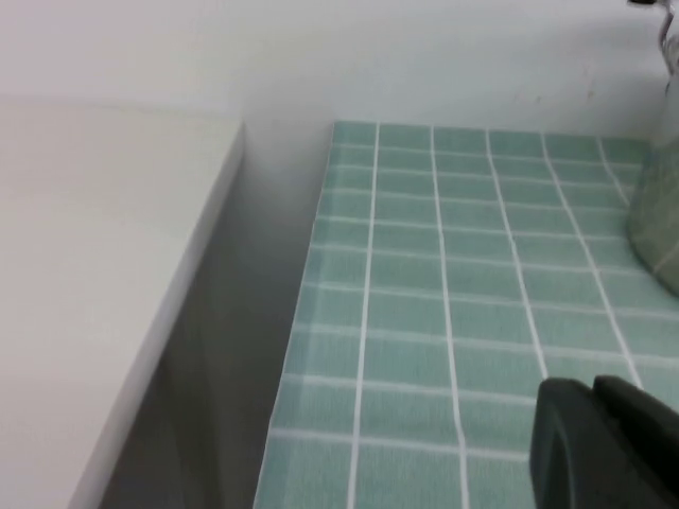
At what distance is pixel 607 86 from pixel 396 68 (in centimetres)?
18.4

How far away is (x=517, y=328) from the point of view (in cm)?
37.4

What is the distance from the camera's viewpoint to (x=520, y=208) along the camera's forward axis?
0.486 m

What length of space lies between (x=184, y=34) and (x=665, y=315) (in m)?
0.437

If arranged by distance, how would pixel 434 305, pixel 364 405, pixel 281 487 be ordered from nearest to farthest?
pixel 281 487 → pixel 364 405 → pixel 434 305

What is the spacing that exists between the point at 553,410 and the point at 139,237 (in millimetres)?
379

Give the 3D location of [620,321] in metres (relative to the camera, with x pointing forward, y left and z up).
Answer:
(0.382, -0.168, -0.035)

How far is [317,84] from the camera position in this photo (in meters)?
0.578

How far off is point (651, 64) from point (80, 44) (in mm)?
495

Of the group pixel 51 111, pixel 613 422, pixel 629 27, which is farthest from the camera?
pixel 51 111

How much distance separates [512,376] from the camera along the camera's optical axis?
0.342 meters

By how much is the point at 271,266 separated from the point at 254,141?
152mm

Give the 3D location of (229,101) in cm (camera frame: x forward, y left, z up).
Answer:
(59.3, 9.8, 15.0)

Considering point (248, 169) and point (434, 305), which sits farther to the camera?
point (248, 169)

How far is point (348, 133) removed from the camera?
1.907 feet

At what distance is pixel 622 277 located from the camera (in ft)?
1.372

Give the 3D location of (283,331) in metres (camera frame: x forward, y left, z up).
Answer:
(0.767, 0.062, -0.082)

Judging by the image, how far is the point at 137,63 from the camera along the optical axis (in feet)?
1.900

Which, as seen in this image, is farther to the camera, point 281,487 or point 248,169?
point 248,169

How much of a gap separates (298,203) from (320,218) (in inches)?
7.72

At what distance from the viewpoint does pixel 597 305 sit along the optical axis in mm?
393

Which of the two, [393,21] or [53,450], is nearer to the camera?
[53,450]

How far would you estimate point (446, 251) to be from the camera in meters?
0.435
